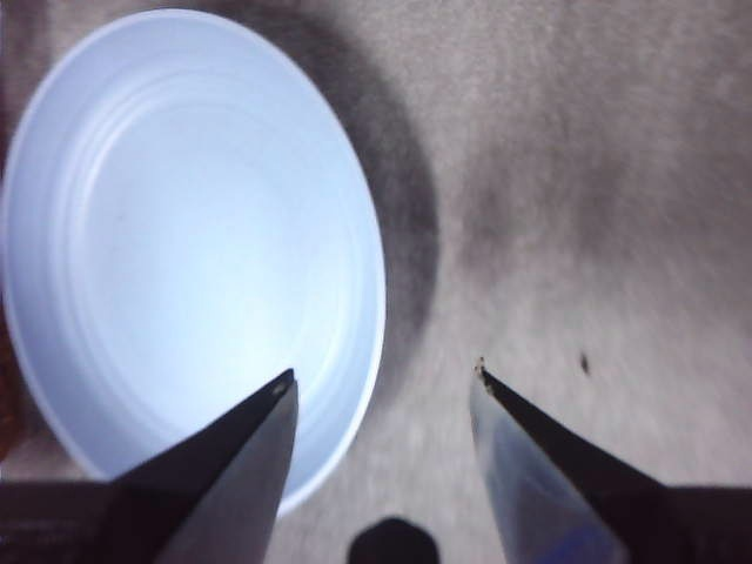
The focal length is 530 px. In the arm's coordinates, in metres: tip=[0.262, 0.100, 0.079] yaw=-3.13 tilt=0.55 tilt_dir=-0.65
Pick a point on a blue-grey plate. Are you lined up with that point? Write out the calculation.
Blue-grey plate: pixel (189, 259)
Where the gripper would land: (473, 358)
Error right in the picture ≈ -0.131 m
Error up in the picture ≈ 0.033 m
Picture right, in the arm's axes = (cos(yaw), sin(yaw)) = (cos(-3.13), sin(-3.13)) = (-1.000, -0.012)
Picture up, in the arm's axes = (-sin(yaw), cos(yaw)) = (0.012, -1.000)
Move = error right × picture right + error up × picture up = -0.131 × (-1.000, -0.012) + 0.033 × (0.012, -1.000) = (0.131, -0.031) m
Target = tip + move = (0.262, 0.100) + (0.131, -0.031) = (0.393, 0.069) m
Distance to move = √(0.131² + (-0.031)²) = 0.135 m
Lined up (within 0.02 m)? 0.135 ≥ 0.02, so no
